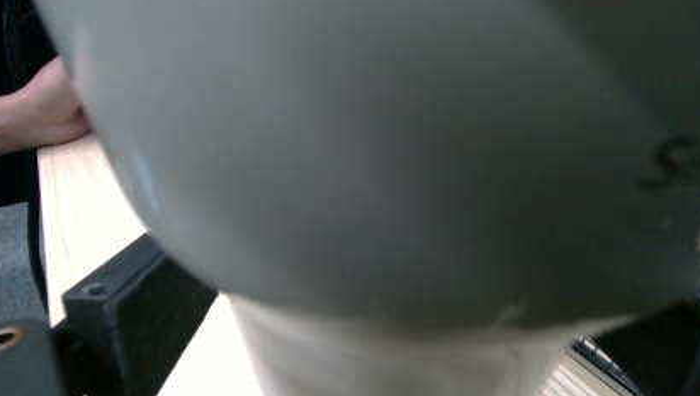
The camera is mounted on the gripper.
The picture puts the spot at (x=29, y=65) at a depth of 350mm.
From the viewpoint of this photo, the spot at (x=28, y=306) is 1033mm away.
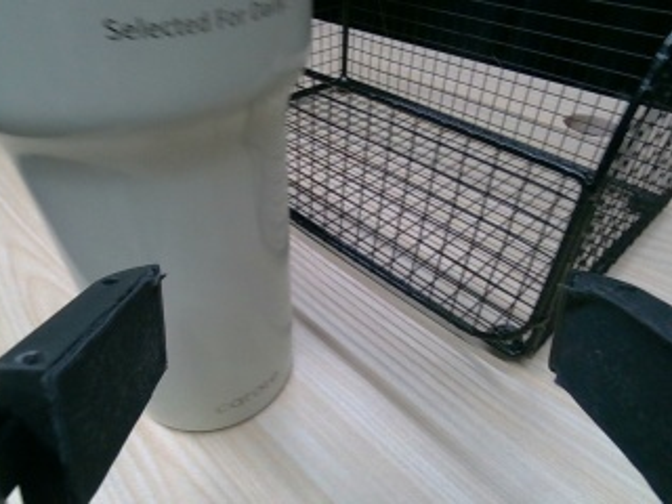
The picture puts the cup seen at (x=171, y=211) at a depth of 121mm.
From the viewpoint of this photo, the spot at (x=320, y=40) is 633mm away.
